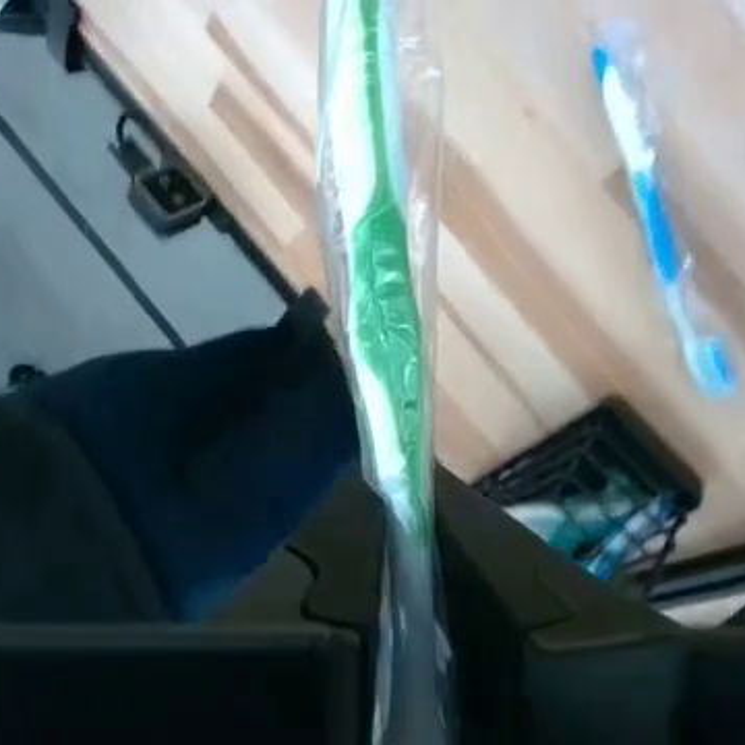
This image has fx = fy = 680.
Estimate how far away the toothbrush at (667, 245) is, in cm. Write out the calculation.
True span: about 18.8 cm
Edge pixels: (598, 46), (720, 396)
Span in pixels = sqrt((720 - 598)^2 + (396 - 46)^2) = 371 px
Depth = focal length * true span / span in pixels = 680 * 18.8 / 371 = 34.5 cm
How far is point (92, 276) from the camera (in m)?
2.348
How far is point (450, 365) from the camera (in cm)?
46.6
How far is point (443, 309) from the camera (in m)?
0.447
